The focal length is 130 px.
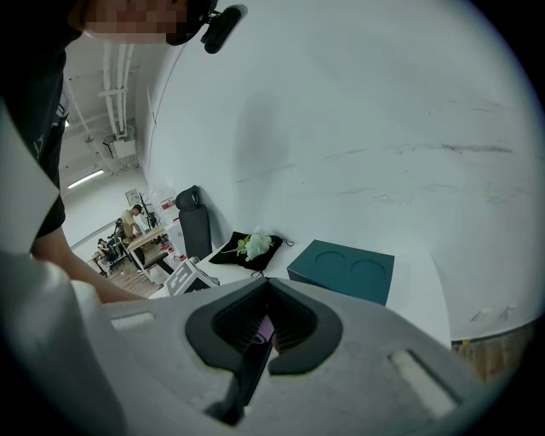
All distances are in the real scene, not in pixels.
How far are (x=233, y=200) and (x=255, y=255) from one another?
346 millimetres

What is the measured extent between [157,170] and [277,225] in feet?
7.773

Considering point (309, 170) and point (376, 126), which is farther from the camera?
point (309, 170)

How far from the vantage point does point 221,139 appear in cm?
54.4

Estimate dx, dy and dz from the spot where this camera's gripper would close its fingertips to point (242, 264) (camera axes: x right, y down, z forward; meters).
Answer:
(-0.108, 0.135, 0.376)

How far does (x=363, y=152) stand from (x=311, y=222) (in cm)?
28.0

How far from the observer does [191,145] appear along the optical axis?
0.732 m

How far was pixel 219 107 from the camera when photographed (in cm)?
46.8

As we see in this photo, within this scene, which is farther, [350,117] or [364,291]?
[350,117]

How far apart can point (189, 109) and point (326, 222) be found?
3.320 ft

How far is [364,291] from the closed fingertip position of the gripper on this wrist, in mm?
234

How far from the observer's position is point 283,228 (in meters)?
0.552

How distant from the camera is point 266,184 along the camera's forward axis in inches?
20.00

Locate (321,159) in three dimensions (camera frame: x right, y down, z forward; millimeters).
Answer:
(146, -167, 349)

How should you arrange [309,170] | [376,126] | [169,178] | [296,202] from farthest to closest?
[169,178] → [296,202] → [309,170] → [376,126]

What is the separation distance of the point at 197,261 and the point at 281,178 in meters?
0.934

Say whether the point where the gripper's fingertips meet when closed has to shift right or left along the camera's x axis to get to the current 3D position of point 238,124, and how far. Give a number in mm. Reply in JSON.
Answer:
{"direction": "left", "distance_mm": 127}

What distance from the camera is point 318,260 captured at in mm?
328

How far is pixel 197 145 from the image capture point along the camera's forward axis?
68.2cm

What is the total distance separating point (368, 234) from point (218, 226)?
923 millimetres

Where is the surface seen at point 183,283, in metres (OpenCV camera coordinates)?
(-0.127, 0.096, 0.153)

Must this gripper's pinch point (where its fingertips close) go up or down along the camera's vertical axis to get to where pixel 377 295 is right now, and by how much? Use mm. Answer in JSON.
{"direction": "down", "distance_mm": 97}

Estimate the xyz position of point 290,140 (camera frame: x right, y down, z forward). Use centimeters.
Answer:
(6.1, -24.3, 37.4)

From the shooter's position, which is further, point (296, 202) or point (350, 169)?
point (296, 202)

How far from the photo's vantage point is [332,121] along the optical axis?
0.283 m

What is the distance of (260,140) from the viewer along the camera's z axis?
1.434 ft

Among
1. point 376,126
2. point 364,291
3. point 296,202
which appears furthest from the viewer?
point 296,202
